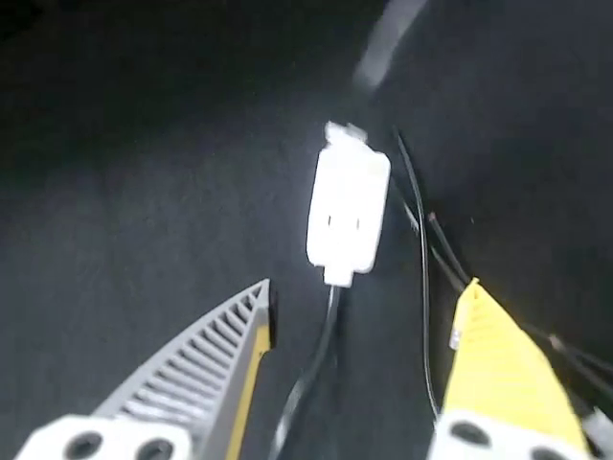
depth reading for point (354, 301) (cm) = 18
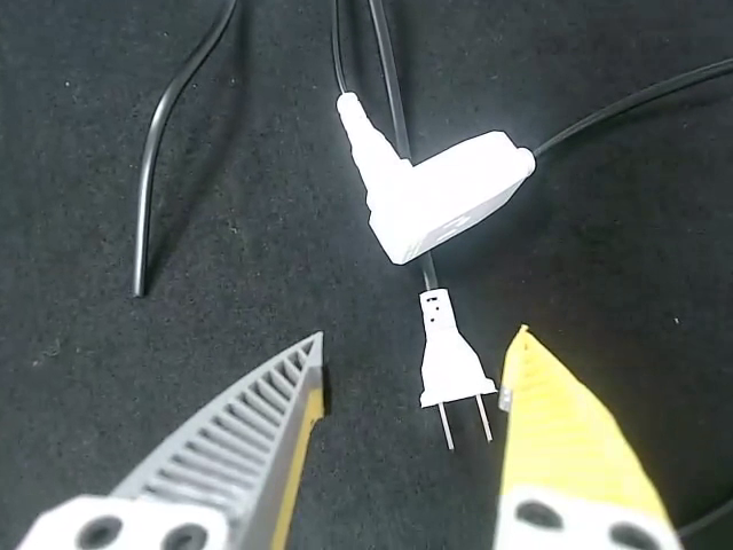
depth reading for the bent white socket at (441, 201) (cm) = 16
